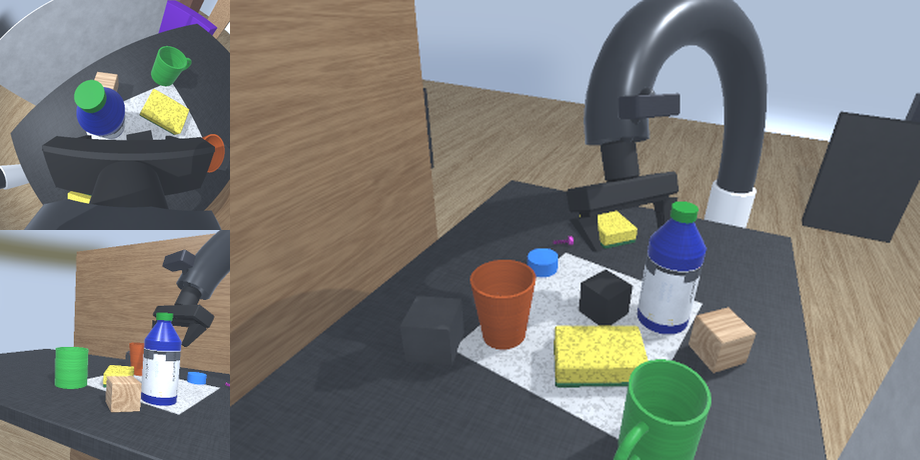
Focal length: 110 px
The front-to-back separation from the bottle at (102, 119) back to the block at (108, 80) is eleven centimetres.
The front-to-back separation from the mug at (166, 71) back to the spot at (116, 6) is fourteen centimetres.
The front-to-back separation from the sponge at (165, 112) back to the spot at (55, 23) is eight centimetres.
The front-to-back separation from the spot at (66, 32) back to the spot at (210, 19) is fifty-one centimetres.
